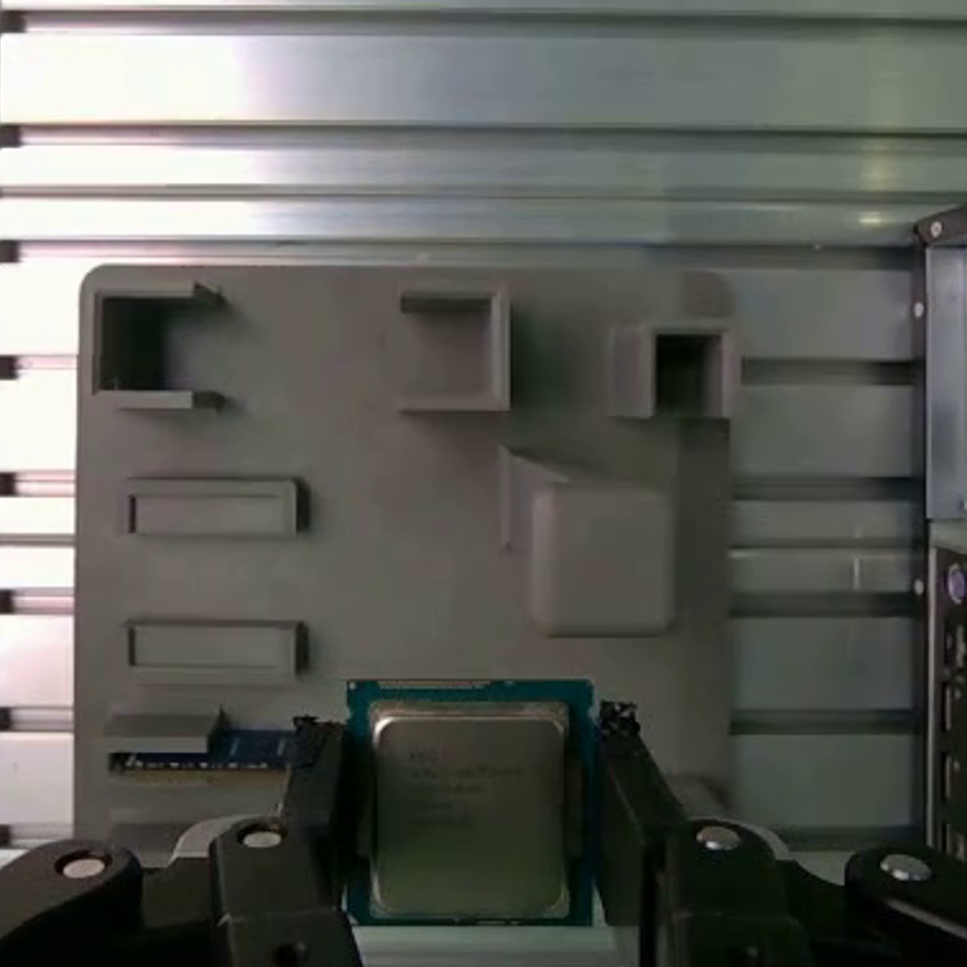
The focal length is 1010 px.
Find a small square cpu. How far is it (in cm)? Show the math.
Location: (475, 807)
Opposite edges: (368, 802), (583, 802)
Apparent size = 583 - 368 = 215 px
Physical size ≈ 3.1 cm
Depth = focal length × physical size / apparent size = 1010 × 3.1 / 215 = 14.6 cm
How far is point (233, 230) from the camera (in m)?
0.345
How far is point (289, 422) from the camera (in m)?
0.337
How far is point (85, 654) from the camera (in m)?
0.334
